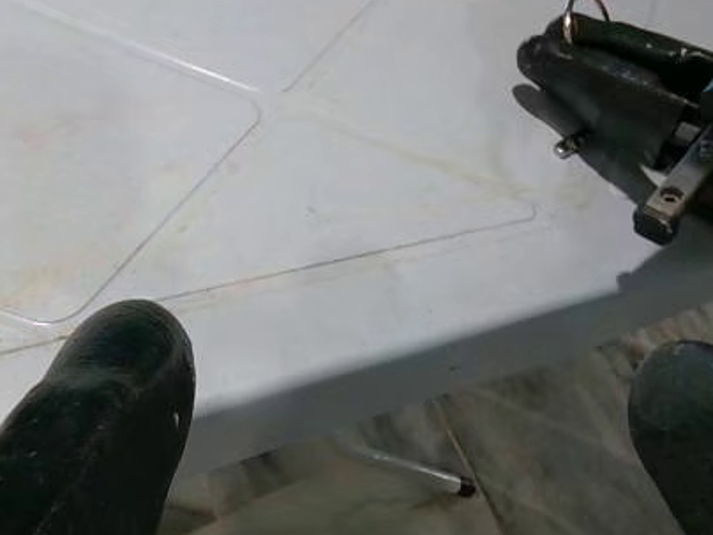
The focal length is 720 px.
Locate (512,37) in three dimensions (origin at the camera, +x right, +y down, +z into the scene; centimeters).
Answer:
(6.5, -9.4, 30.2)

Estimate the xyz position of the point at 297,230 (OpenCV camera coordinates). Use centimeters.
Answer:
(-1.7, -1.0, 20.8)

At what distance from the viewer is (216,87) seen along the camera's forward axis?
9.42 inches

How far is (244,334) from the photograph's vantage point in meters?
0.18

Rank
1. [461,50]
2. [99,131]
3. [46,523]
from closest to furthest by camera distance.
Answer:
[46,523] < [99,131] < [461,50]

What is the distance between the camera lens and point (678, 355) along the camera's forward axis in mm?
94

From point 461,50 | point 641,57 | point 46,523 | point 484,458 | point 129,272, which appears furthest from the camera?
point 484,458

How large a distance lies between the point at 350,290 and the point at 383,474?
0.76 metres

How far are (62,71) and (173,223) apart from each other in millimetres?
69

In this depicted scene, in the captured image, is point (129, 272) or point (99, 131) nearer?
point (129, 272)

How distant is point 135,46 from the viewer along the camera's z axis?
0.24 metres

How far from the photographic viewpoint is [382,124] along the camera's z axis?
247mm

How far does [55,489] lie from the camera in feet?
0.20

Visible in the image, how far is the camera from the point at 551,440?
3.294 feet

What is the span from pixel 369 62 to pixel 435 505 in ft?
2.45

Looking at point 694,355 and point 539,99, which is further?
point 539,99

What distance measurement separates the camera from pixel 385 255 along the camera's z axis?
210 millimetres

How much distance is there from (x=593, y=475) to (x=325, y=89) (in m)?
0.89

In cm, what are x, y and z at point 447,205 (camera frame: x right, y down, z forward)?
(2.9, -1.9, 22.9)

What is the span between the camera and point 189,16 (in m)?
0.26

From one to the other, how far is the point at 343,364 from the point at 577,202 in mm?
110

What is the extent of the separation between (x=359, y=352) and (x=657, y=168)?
0.440ft

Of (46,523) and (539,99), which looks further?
(539,99)
